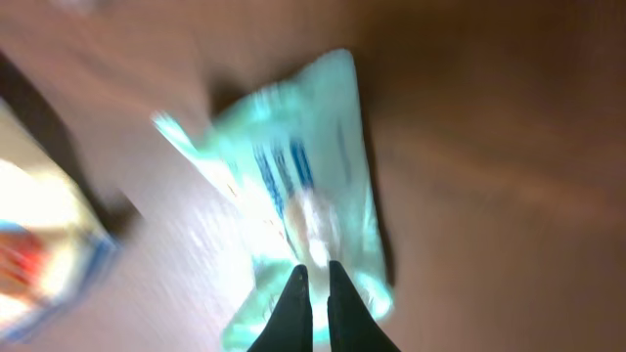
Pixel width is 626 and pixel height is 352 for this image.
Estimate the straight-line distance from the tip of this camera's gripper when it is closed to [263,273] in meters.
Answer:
0.072

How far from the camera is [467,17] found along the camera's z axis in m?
0.127

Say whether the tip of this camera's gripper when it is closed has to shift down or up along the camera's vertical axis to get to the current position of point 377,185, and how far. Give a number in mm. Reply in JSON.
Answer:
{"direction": "up", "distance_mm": 30}

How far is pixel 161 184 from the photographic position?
152 millimetres

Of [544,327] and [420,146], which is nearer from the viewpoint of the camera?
[420,146]

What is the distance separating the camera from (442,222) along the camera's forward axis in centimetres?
15.3

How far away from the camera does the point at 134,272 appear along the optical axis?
0.166 metres

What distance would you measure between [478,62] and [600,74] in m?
0.051

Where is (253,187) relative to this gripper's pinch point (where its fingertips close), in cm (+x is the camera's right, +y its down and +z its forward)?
(-2.5, -2.9, 4.6)

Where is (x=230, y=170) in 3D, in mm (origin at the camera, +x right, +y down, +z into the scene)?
(-35, -2, 141)

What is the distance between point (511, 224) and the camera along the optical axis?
15.2 centimetres

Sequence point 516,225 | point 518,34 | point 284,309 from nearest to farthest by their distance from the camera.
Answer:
point 284,309 < point 518,34 < point 516,225

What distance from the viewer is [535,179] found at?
14.5cm

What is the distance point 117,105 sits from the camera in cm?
14.2

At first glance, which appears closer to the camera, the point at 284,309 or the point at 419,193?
the point at 284,309

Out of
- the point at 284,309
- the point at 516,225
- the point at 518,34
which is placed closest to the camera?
the point at 284,309

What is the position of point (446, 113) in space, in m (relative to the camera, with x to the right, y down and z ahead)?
(0.060, -0.027, 0.138)

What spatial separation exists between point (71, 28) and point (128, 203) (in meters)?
0.080

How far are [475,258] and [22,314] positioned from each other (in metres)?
0.207

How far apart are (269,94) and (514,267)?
0.147m

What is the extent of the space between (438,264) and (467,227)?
0.024 m

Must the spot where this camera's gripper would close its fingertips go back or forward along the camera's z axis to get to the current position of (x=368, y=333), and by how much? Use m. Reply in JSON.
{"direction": "back", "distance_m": 0.038}

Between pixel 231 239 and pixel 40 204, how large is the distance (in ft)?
0.273

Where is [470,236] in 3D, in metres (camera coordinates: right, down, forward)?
(0.079, 0.030, 0.154)

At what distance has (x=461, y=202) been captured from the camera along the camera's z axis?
150 millimetres

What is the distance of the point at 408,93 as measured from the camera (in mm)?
136
